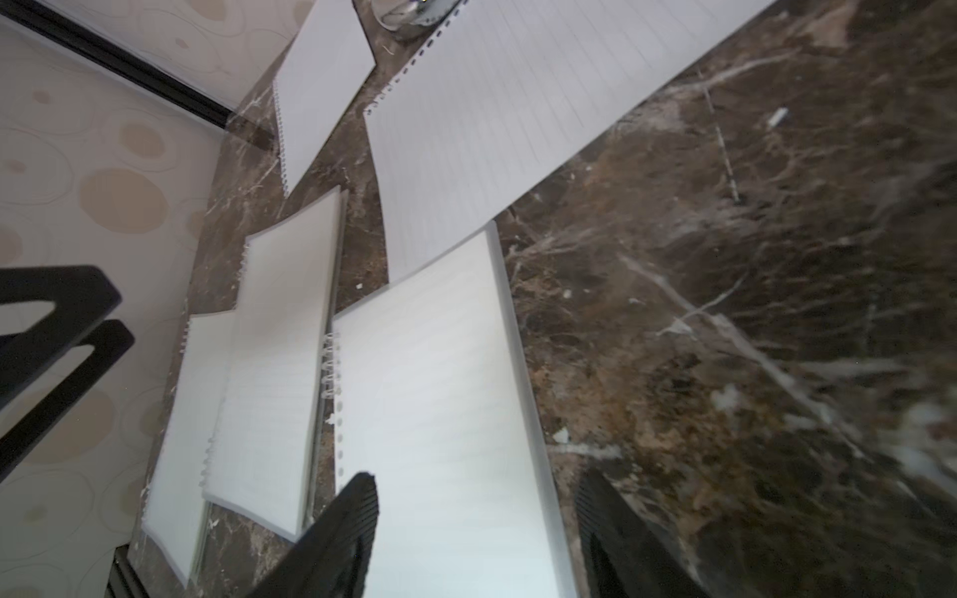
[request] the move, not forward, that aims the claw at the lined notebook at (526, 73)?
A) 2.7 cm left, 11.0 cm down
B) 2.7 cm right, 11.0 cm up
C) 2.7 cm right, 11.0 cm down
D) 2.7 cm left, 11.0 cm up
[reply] B) 2.7 cm right, 11.0 cm up
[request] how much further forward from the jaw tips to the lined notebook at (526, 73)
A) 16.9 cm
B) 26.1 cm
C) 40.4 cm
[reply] A) 16.9 cm
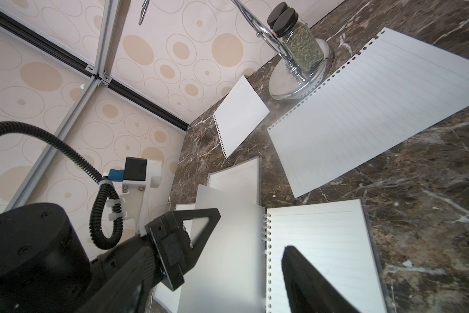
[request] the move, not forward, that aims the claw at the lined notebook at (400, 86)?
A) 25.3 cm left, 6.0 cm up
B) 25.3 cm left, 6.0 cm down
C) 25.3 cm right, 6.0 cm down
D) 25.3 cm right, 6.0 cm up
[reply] D) 25.3 cm right, 6.0 cm up
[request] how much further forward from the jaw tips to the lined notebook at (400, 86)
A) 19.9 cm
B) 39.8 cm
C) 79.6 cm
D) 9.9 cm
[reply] A) 19.9 cm
